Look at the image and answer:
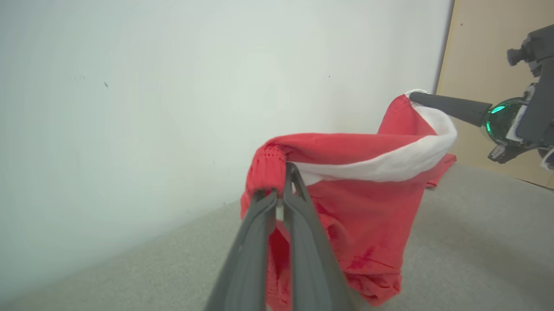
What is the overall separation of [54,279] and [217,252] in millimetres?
368

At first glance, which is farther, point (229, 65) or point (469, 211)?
point (229, 65)

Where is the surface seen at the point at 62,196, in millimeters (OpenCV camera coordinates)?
(-396, 61, 367)

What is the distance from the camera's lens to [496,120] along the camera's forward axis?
0.203 m

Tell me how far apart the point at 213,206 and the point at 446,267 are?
490 millimetres

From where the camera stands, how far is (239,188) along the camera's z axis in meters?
0.594

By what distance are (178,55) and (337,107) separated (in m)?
0.529

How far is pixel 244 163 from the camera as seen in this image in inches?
22.89

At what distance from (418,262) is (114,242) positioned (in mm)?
569

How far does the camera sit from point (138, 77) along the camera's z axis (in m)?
0.390

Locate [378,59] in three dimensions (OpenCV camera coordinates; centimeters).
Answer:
(39.4, -40.7, 81.0)

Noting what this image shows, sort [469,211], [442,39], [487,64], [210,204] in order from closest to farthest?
1. [469,211]
2. [210,204]
3. [487,64]
4. [442,39]

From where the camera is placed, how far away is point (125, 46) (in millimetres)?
365

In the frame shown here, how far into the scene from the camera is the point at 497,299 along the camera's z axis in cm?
23.6

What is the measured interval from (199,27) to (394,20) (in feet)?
2.555

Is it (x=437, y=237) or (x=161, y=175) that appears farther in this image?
(x=161, y=175)

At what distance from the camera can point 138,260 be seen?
320mm

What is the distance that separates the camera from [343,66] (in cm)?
70.8

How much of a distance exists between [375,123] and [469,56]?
1.898ft

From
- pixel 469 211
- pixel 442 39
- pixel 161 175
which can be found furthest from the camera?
pixel 442 39

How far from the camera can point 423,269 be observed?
273 mm

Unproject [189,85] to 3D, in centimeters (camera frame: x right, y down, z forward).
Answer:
(-18.9, -16.8, 44.7)

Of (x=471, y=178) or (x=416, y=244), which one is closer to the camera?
(x=416, y=244)
